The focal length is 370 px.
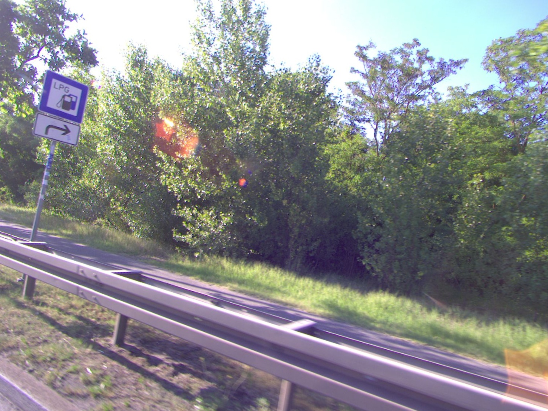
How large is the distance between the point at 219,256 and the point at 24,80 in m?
6.27

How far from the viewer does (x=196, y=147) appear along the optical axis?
34.5 ft

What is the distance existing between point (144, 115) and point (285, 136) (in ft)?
18.6

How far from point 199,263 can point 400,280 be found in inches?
206

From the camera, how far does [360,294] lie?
8.18m

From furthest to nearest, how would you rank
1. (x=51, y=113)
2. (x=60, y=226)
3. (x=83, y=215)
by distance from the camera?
1. (x=83, y=215)
2. (x=60, y=226)
3. (x=51, y=113)

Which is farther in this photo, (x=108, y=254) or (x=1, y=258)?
(x=108, y=254)

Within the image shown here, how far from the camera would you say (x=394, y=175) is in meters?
8.22

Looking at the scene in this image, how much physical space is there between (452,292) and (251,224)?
8158 millimetres

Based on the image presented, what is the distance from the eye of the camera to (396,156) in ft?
27.7

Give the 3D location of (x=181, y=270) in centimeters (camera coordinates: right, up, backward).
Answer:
(-215, -147, -868)

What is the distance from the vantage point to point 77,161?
60.1 feet

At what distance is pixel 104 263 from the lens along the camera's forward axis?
8.64 m

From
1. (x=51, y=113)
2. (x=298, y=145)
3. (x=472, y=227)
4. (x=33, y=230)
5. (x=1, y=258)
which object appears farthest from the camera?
(x=33, y=230)

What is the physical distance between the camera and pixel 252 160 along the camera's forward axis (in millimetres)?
10241

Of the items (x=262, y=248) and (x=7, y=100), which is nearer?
(x=7, y=100)

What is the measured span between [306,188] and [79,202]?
1314 cm

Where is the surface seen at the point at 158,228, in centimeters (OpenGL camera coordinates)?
(-391, -78, -1273)

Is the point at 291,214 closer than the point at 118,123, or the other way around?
the point at 291,214

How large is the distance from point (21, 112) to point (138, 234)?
4918mm

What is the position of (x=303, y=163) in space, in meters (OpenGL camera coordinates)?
(0.83, 1.14, -10.38)

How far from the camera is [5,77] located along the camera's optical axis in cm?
806

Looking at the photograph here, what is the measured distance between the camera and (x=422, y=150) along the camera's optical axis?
9.46 metres
